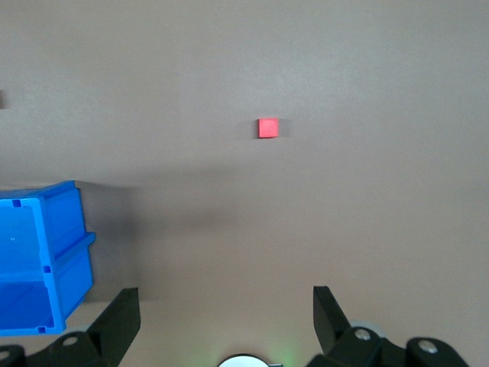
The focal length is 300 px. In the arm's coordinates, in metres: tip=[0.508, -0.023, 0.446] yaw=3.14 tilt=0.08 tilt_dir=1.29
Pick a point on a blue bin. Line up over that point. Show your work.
Blue bin: pixel (44, 240)
Going straight down, the gripper lands at: (243, 170)
Error right in the picture ≈ -0.323 m
Error up in the picture ≈ -0.089 m
Picture right, in the arm's axes = (cos(yaw), sin(yaw)) = (cos(3.14), sin(3.14)) = (-1.000, 0.002)
Picture up, in the arm's axes = (-sin(yaw), cos(yaw)) = (-0.002, -1.000)
Move = error right × picture right + error up × picture up = -0.323 × (-1.000, 0.002) + (-0.089) × (-0.002, -1.000) = (0.323, 0.088) m
New position = tip + move = (0.508, -0.023) + (0.323, 0.088) = (0.831, 0.065) m
Length of the move = √(0.323² + 0.088²) = 0.335 m
Already lined up (within 0.02 m)? 0.335 ≥ 0.02, so no
